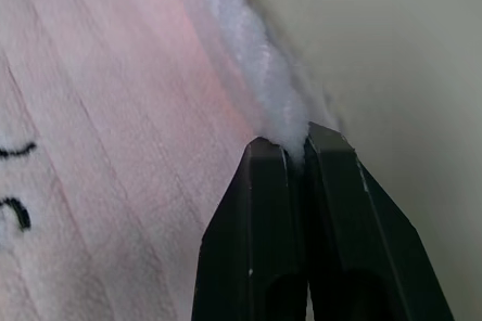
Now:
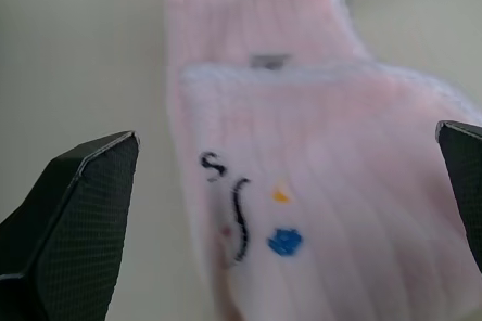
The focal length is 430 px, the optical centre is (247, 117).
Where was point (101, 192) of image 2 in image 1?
on the gripper
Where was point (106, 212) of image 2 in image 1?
on the gripper
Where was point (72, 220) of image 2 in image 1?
on the gripper
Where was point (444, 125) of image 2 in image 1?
on the gripper
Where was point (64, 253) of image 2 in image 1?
on the gripper
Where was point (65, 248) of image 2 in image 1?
on the gripper
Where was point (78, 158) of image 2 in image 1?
on the gripper
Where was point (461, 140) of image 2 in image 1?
on the gripper
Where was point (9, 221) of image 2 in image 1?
on the gripper
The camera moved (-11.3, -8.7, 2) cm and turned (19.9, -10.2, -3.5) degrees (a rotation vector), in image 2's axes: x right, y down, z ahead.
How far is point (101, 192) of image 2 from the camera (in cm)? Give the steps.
In image 1: it moves with the camera, so can't triangulate
Depth ≈ 7.8 cm
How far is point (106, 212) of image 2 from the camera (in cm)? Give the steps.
In image 1: it moves with the camera, so can't triangulate
Depth ≈ 8.0 cm
